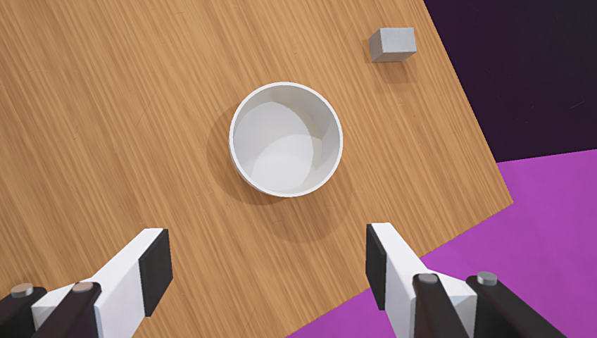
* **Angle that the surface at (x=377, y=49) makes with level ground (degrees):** 90
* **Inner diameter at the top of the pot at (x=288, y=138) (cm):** 11.9
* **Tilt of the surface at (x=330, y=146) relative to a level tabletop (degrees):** 84
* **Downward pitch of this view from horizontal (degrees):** 75
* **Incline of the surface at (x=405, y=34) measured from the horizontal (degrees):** 0
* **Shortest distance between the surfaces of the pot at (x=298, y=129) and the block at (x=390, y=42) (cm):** 11.0
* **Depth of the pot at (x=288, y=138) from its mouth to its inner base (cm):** 5.3
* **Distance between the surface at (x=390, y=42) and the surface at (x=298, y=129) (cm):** 16.0
